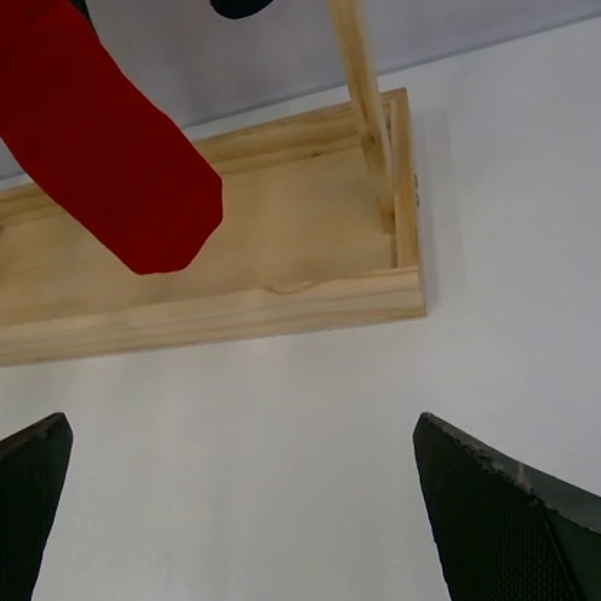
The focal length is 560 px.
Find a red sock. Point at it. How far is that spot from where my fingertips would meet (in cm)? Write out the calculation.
Where the fingertips would meet: at (239, 423), depth ≈ 14.9 cm
Red sock: at (27, 63), depth ≈ 24.2 cm
Ahead = object depth - fingertip depth = 24.2 - 14.9 = 9.3 cm
Right of the fingertips ≈ -9.5 cm
Down from the fingertips ≈ -14.4 cm
Distance = √(ahead² + right² + down²) = √(9.3² + (-9.5)² + (-14.4)²) = 19.6 cm
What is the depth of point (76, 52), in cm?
25.4
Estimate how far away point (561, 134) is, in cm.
51.2
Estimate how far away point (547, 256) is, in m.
0.453
